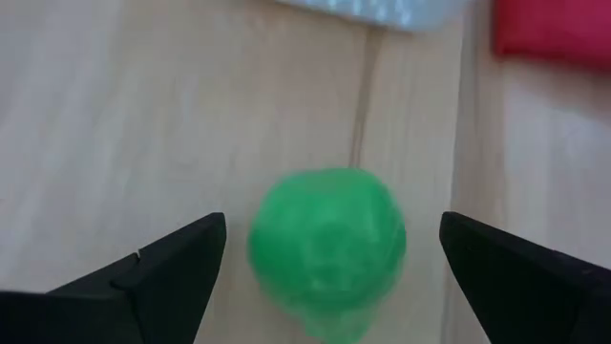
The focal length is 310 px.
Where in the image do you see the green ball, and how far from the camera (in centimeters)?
(328, 246), 9.4 centimeters

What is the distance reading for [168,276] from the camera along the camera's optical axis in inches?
2.82

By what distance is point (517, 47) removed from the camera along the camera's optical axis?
0.14 m

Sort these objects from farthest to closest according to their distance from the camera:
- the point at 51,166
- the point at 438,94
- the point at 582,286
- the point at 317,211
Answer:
1. the point at 438,94
2. the point at 51,166
3. the point at 317,211
4. the point at 582,286

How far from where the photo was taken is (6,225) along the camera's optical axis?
0.381 ft

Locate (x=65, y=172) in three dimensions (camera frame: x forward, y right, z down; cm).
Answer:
(12.2, -9.7, -0.1)

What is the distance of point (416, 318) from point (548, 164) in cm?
9.7

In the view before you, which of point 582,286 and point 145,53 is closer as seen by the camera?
point 582,286

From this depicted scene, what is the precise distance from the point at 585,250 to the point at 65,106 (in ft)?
0.77

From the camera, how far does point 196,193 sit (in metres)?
0.13

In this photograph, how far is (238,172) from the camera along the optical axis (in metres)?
0.13

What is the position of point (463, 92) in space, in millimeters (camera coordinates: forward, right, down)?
(148, 75, -40)

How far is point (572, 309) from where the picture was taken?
6.1cm

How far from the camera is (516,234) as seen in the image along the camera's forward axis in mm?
137

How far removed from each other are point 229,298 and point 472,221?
0.09 metres

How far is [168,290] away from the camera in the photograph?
0.07 meters

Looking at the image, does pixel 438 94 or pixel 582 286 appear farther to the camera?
pixel 438 94

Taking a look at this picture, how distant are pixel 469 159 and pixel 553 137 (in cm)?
4.7
